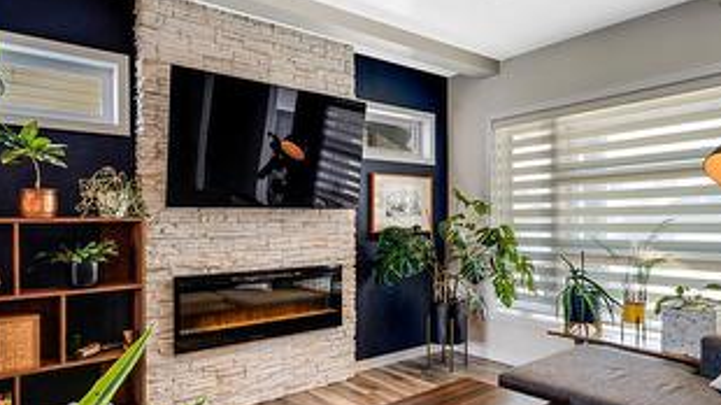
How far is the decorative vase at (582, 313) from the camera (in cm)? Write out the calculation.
Endpoints: (584, 296), (584, 335)
Physical size ≈ 27.9 cm
Apparent size = 335 - 296 = 39 px
Focal length ≈ 480 px
Depth = focal length * physical size / apparent size = 480 * 27.9 / 39 = 343.4 cm
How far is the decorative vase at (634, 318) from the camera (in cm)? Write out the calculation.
Endpoints: (635, 285), (634, 343)
Physical size ≈ 38.8 cm
Apparent size = sqrt((635 - 634)^2 + (343 - 285)^2) = 58 px
Depth = focal length * physical size / apparent size = 480 * 38.8 / 58 = 321.1 cm
